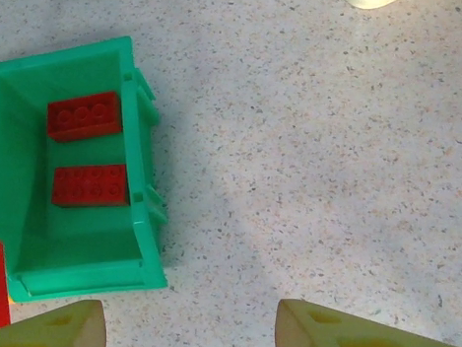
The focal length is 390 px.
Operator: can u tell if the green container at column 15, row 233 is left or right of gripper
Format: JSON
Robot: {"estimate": "left"}
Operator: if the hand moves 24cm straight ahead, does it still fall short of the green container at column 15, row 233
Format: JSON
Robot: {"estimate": false}
